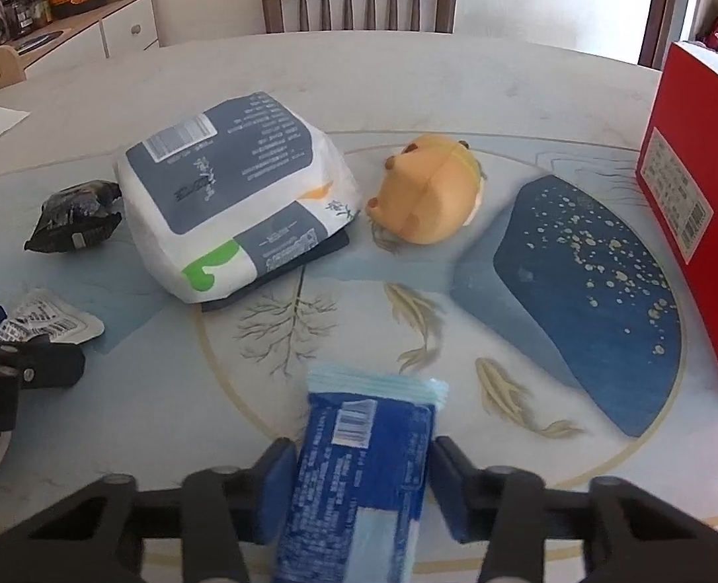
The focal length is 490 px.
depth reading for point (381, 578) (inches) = 4.3
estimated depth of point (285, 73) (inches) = 17.5
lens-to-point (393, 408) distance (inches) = 5.9
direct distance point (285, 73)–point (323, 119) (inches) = 4.8
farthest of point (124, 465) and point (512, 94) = point (512, 94)
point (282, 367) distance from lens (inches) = 7.7
